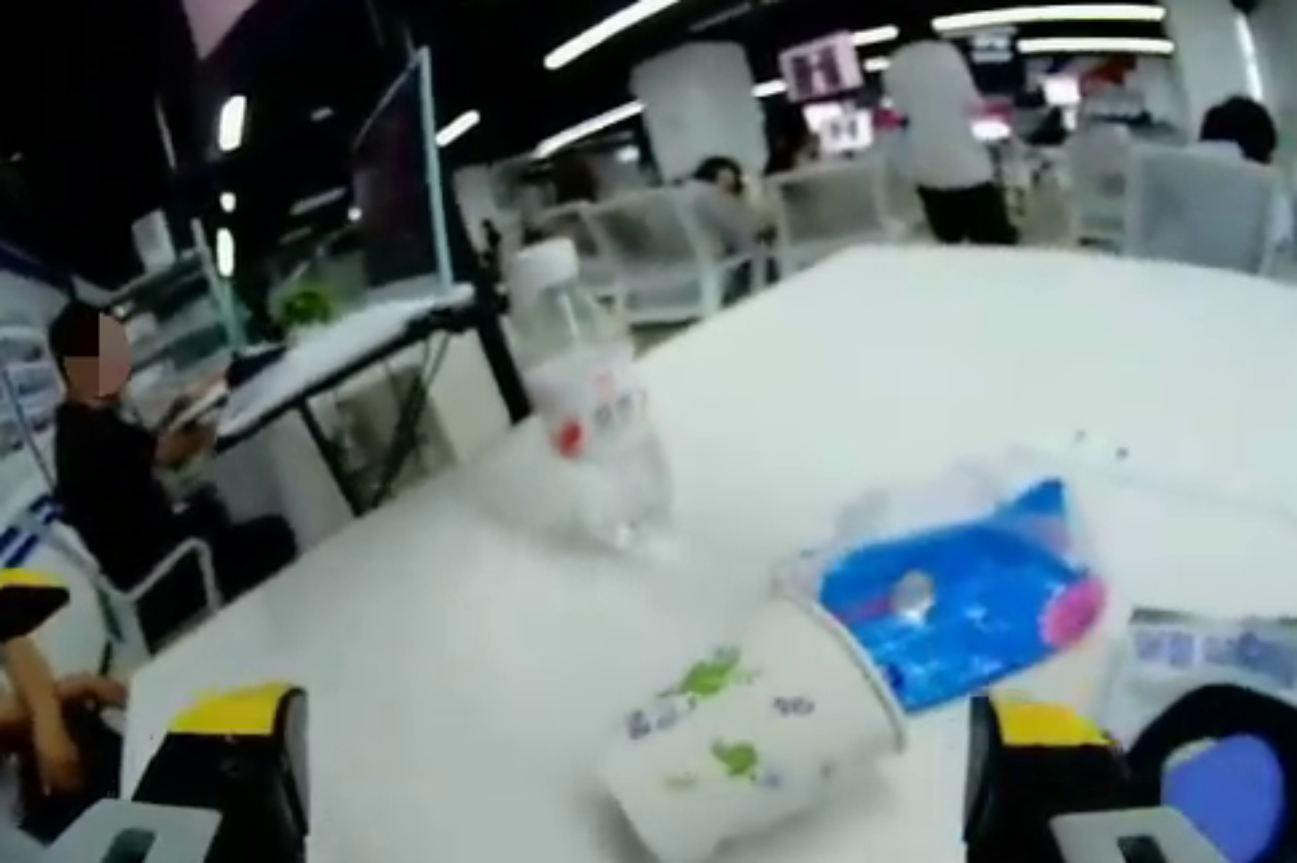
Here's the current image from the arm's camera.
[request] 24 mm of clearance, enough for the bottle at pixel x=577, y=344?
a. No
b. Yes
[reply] a.
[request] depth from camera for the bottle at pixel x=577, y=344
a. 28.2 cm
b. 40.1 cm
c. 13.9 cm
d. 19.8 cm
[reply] a.
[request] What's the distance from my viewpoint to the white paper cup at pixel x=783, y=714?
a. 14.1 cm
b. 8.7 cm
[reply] a.
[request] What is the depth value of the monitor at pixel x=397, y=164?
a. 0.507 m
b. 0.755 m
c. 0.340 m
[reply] a.
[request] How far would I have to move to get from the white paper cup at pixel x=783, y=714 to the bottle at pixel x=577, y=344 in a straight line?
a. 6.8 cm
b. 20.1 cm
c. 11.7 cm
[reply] b.
